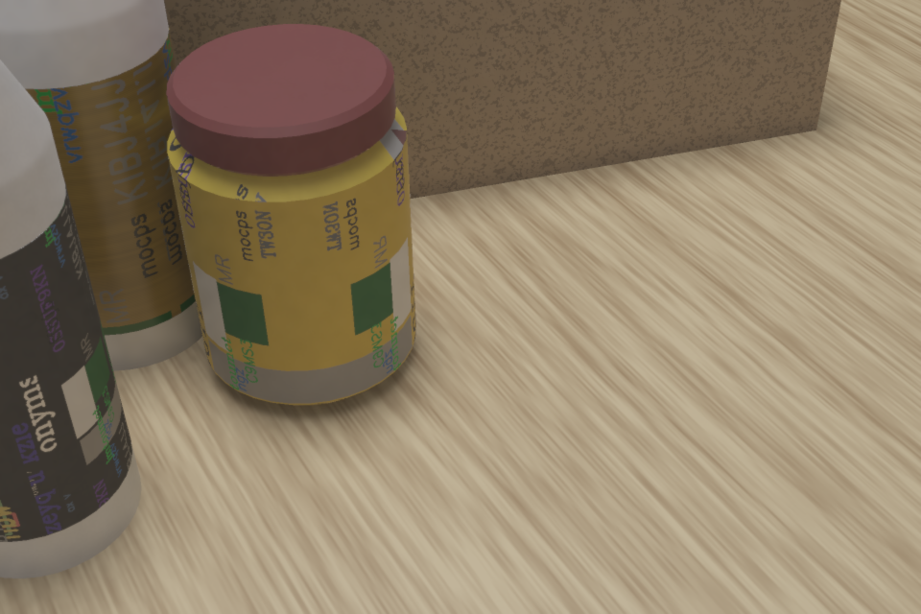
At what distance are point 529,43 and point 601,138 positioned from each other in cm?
5.4

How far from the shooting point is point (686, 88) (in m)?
0.47

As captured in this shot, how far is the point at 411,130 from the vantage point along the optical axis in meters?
0.45

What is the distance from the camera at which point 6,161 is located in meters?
0.27

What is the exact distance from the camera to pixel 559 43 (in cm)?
44.8

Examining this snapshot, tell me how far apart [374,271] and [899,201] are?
0.22m

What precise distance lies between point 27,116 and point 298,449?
135 millimetres

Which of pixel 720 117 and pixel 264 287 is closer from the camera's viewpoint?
pixel 264 287

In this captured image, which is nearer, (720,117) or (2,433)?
(2,433)

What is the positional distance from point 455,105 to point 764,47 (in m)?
0.12

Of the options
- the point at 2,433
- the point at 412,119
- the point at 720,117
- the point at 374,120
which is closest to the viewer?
the point at 2,433

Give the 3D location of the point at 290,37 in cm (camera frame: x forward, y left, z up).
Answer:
(35.9, 4.9, 7.8)

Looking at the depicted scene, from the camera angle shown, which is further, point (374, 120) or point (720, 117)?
point (720, 117)

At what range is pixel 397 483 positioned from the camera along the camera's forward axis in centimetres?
35.9

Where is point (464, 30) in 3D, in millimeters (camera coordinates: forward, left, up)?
(434, -2, 97)

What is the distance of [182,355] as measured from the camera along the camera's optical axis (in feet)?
1.32

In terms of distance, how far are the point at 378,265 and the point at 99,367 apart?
0.08 m

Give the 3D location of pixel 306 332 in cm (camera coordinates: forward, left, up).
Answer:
(35.8, 4.4, -0.7)

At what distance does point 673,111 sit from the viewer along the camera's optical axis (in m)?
0.48

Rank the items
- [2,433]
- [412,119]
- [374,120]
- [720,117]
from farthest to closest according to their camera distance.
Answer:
[720,117]
[412,119]
[374,120]
[2,433]

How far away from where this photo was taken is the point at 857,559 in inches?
13.18

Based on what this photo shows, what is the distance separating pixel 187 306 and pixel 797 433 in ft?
0.64

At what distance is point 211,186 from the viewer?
0.33m
